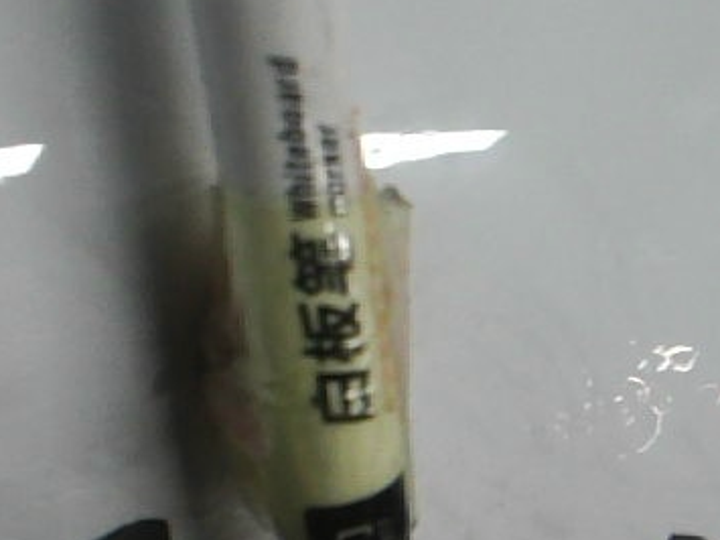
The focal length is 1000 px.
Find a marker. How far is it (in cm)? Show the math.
Location: (305, 244)
Edge pixels: (250, 363), (391, 345)
Apparent size = √((391 - 250)² + (363 - 345)²) = 142 px
True size ≈ 1.4 cm
Depth = focal length · true size / apparent size = 1000 · 1.4 / 142 = 9.9 cm
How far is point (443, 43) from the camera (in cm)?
13.3
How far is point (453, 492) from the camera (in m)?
0.150
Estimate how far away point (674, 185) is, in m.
0.171
